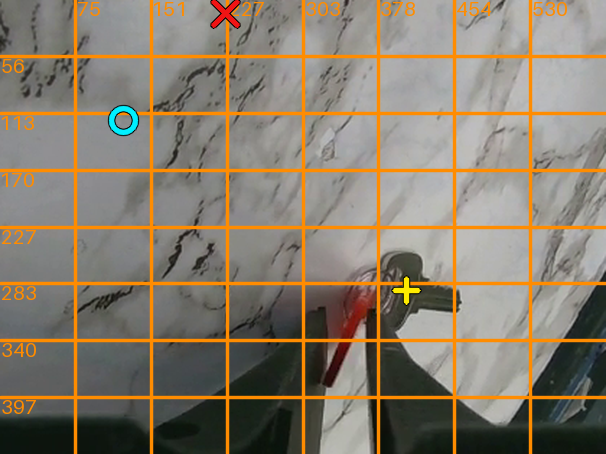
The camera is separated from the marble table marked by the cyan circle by 10.2cm.
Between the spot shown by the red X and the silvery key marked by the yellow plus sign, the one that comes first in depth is the spot shown by the red X.
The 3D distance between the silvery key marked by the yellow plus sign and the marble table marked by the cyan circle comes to 10.0cm.
